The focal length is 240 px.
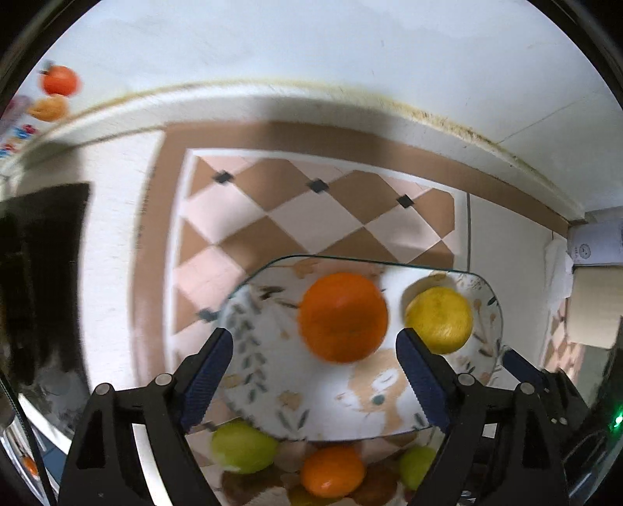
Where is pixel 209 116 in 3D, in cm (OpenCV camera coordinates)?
(-9.7, -13.8, 17.6)

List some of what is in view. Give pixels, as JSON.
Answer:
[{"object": "patterned glass plate", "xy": [272, 350]}]

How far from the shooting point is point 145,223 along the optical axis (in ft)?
0.583

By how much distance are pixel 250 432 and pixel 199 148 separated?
0.252m

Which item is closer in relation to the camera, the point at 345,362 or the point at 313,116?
the point at 345,362

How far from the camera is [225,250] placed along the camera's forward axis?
0.613 ft

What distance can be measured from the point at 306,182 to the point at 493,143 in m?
0.204

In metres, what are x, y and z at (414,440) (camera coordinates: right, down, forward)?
(0.118, 0.206, 0.204)

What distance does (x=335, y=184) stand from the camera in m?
0.198

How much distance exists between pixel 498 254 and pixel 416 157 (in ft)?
0.490

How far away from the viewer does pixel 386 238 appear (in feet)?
0.663

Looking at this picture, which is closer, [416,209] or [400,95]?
[400,95]

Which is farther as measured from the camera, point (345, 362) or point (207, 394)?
point (345, 362)

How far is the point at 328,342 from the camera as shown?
14.1 centimetres

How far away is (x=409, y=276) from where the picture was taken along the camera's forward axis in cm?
18.0

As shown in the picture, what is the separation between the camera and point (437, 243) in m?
0.208

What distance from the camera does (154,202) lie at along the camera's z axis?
0.179 meters

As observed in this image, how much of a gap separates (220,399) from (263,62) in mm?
284
